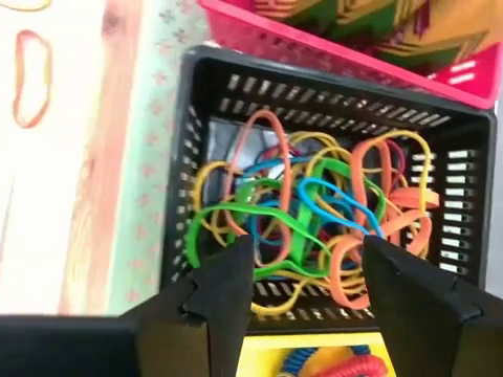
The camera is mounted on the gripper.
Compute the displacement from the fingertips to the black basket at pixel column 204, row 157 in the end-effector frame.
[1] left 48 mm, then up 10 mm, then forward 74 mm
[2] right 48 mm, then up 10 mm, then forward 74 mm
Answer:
1
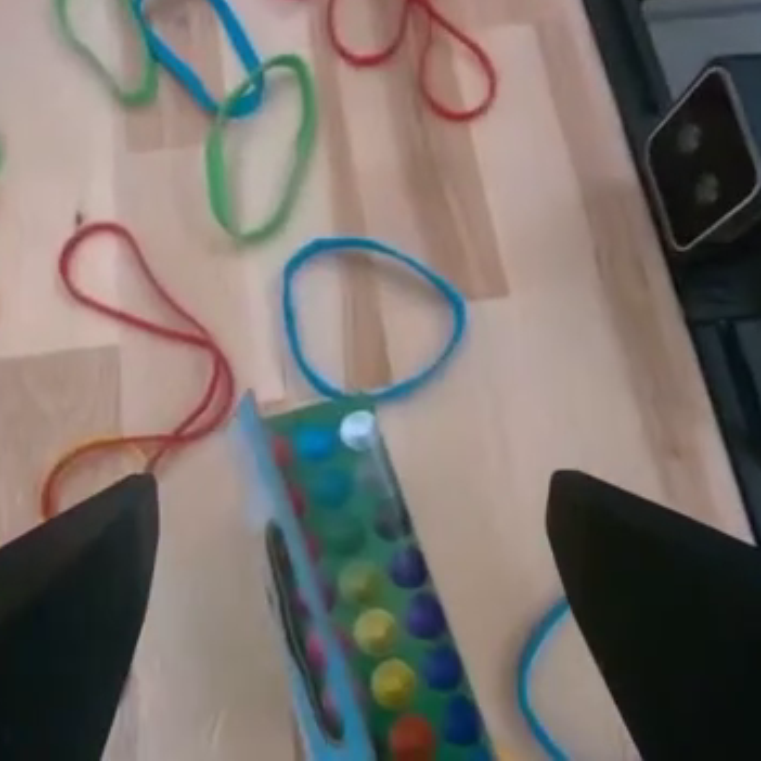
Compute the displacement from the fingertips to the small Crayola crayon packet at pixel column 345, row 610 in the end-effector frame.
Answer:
left 2 mm, then down 17 mm, then back 5 mm
